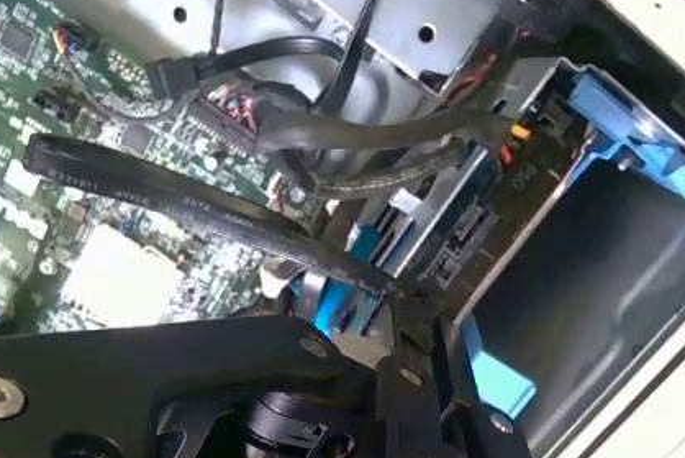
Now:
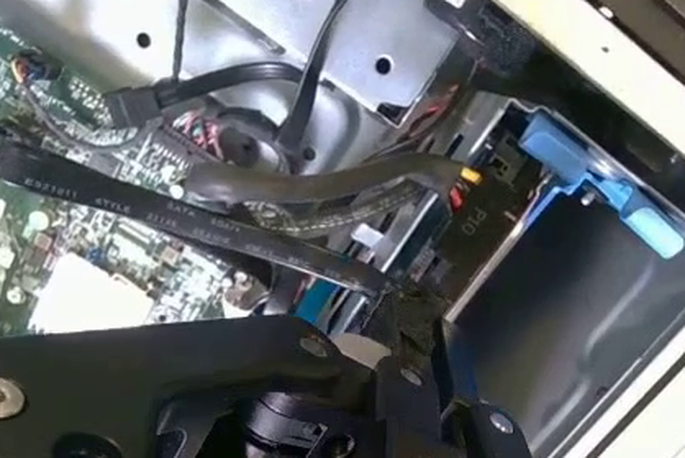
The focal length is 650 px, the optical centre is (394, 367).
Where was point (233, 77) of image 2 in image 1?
[269, 51]
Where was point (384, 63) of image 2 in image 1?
[427, 31]
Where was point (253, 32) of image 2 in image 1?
[288, 5]
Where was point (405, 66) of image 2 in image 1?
[448, 35]
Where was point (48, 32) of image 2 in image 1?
[87, 5]
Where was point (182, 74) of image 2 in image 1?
[219, 47]
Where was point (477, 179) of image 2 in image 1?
[527, 136]
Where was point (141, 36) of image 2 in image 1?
[178, 11]
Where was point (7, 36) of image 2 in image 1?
[48, 8]
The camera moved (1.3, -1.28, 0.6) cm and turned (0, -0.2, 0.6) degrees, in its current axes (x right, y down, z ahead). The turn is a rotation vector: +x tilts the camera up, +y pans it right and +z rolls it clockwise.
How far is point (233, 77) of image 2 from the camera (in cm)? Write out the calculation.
Same point in image 1: (269, 51)
Lens distortion: small
Corrected for the turn = (269, 51) rotated by (0, 0.2, -0.6) degrees = (268, 53)
Shift in x = 268 − 233 = 35 px
Pixels from centre = 268 − 394 = -126 px
Depth = (focal length × move right − pixels from centre × move ahead) / shift = (650 × 1.3 − (-126) × 0.6) / 35 = (845 − (-75.6)) / 35 = 920.6 / 35 = 26.3 cm
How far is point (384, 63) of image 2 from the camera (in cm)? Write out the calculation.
Same point in image 1: (427, 31)
Lens distortion: small
Corrected for the turn = (427, 31) rotated by (0, 0.2, -0.6) degrees = (426, 31)
Shift in x = 426 − 384 = 42 px
Pixels from centre = 426 − 394 = 32 px
Depth = (focal length × move right − pixels from centre × move ahead) / shift = (650 × 1.3 − 32 × 0.6) / 42 = (845 − 19.2) / 42 = 825.8 / 42 = 19.7 cm
